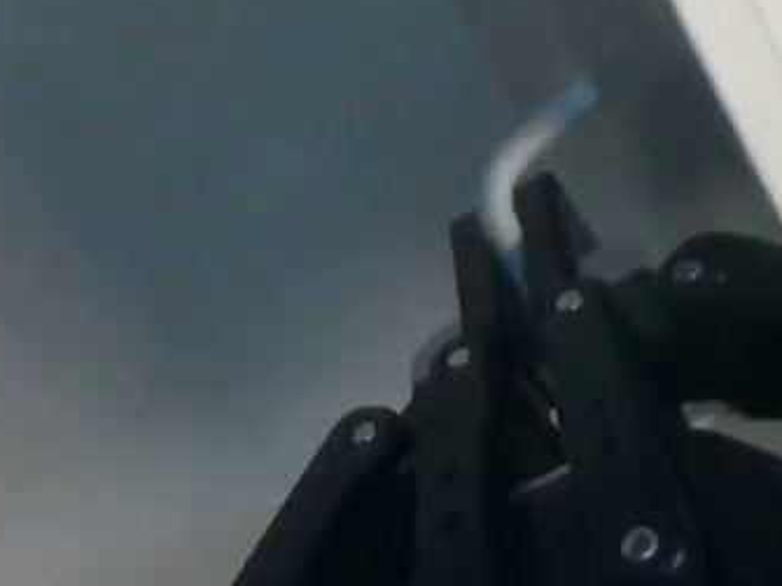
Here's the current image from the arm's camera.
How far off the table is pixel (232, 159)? 0.0 cm
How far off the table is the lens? 49.8 cm
